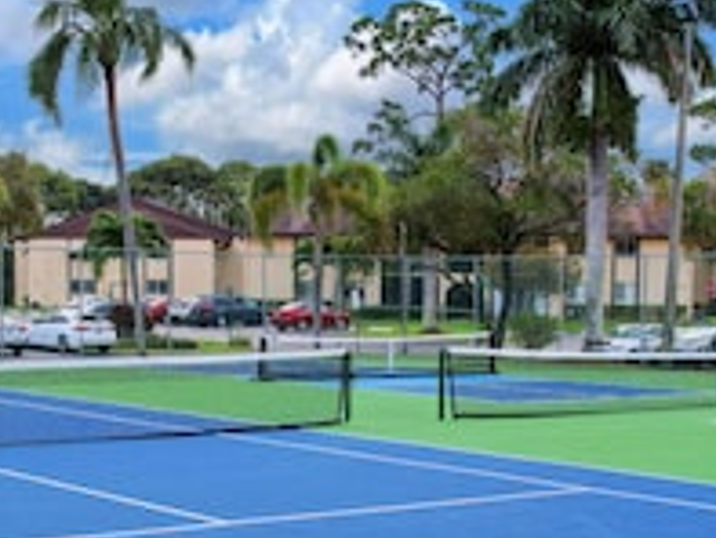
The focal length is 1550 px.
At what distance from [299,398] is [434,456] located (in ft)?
29.3

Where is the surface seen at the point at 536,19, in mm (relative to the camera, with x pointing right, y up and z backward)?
(4320, 6059, -39099)

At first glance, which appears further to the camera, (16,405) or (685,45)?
(685,45)

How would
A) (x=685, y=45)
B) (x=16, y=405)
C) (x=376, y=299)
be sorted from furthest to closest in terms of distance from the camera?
(x=376, y=299), (x=685, y=45), (x=16, y=405)

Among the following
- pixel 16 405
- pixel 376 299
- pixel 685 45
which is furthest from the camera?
pixel 376 299

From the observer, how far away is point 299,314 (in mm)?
55373

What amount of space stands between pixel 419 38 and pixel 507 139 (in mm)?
17165

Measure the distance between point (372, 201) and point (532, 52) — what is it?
14706mm

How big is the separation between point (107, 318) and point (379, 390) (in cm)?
2172

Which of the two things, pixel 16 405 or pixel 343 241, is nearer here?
pixel 16 405

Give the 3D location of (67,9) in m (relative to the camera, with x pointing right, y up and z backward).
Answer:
(-7.94, 7.04, -42.56)

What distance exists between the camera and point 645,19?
3849cm

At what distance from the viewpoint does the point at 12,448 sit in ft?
60.2

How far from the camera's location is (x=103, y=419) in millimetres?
22549

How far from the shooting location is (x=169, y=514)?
13.2m

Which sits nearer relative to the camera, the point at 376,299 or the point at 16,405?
the point at 16,405

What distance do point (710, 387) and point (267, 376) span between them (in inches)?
344

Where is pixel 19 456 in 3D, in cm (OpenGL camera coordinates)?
(-390, -215, -1760)

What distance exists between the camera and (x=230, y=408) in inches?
963

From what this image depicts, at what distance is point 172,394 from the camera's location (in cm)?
2777

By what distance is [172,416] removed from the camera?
23.3m

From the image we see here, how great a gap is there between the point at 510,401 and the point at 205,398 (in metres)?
5.29

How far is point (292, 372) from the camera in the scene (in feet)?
106
